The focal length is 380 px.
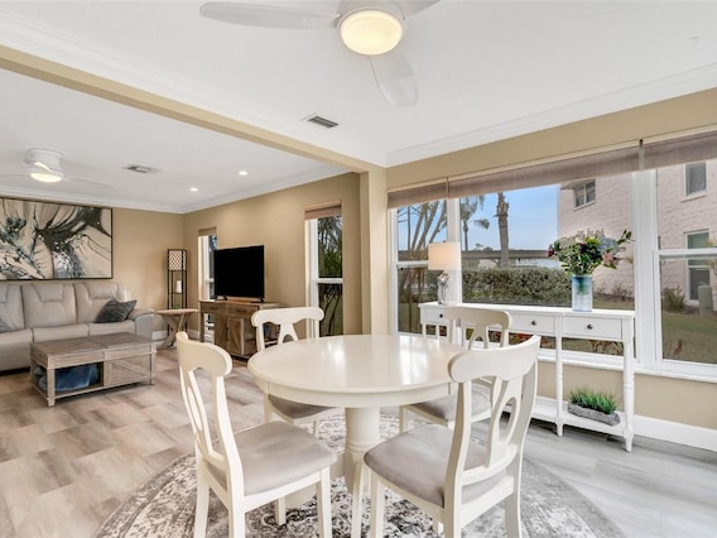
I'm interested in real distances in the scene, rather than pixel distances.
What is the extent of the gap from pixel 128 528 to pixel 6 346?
412 centimetres

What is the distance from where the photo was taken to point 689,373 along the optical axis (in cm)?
265

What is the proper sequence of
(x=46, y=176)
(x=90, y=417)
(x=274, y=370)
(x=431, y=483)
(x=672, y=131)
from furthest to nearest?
(x=46, y=176) → (x=90, y=417) → (x=672, y=131) → (x=274, y=370) → (x=431, y=483)

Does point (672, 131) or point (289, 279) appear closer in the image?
point (672, 131)

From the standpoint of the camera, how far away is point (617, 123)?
277 cm

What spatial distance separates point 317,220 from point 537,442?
11.3 feet

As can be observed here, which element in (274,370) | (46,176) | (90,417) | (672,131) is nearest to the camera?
(274,370)

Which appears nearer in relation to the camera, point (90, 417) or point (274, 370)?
point (274, 370)

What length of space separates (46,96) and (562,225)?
407 centimetres

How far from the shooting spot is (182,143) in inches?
143

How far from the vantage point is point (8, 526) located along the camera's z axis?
1.80m

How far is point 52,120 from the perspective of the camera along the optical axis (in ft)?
9.91

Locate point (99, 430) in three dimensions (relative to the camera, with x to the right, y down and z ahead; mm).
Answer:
(-2042, 1266, 2910)

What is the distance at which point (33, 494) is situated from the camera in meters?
2.05

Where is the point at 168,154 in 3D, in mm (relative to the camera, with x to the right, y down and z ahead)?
(-2036, -1222, 3979)

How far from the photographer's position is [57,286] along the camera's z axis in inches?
214

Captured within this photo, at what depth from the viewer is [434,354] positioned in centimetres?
195

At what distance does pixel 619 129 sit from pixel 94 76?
3.43 m

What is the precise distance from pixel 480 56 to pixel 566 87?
84 cm

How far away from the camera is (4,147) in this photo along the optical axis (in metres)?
3.59

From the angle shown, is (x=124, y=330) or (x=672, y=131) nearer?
(x=672, y=131)

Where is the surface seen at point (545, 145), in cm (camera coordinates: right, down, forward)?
(151, -100, 308)

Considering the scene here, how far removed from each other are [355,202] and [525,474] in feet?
9.95
